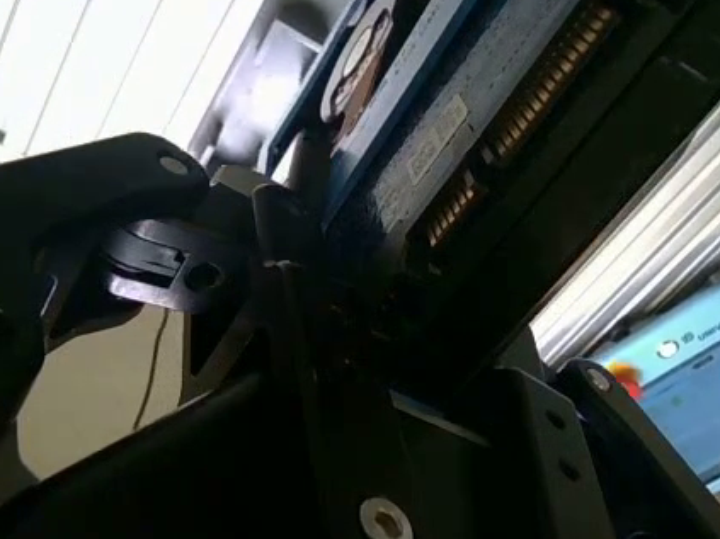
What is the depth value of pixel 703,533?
9.3 cm
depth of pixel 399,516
6.7 cm
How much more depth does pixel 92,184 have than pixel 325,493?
2.5 cm
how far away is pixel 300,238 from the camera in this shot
10.7 cm
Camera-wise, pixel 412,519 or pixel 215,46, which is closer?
pixel 412,519
